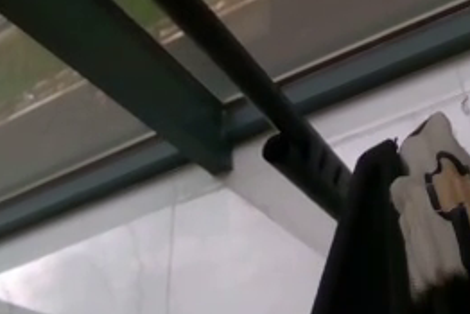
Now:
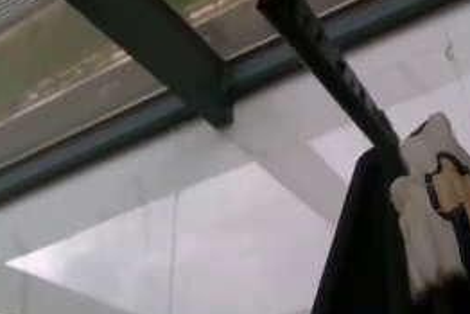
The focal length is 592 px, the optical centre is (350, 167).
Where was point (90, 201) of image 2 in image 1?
[80, 246]
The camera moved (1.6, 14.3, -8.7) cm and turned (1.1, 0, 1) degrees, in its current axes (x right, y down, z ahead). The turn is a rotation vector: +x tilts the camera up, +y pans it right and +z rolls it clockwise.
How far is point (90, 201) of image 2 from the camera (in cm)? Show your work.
Match in image 1: (80, 246)
Lens distortion: small
Corrected for the turn = (80, 246) rotated by (-1.1, 0, -1) degrees = (81, 262)
Disparity in y = 262 - 201 = 61 px
Pixels from centre = 262 - 167 = 95 px
Depth = (focal length * move down - pixels from centre * move ahead) / disparity = (592 * 14.3 - 95 * (-8.7)) / 61 = (8465.6 - (-826.5)) / 61 = 9292.1 / 61 = 152.3 cm
